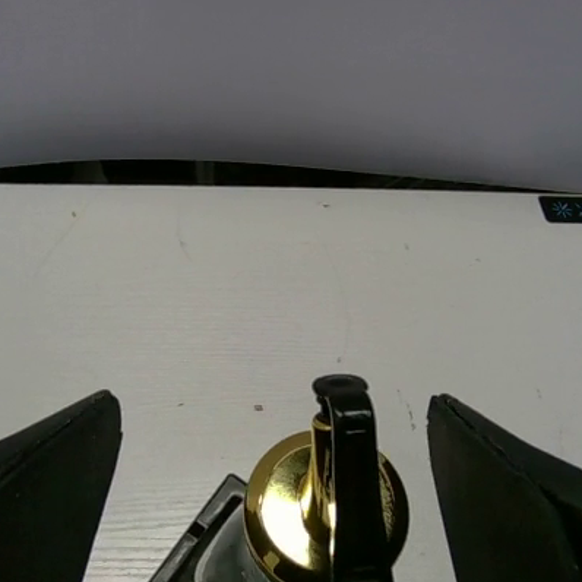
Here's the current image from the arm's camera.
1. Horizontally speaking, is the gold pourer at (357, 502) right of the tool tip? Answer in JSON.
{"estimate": true}
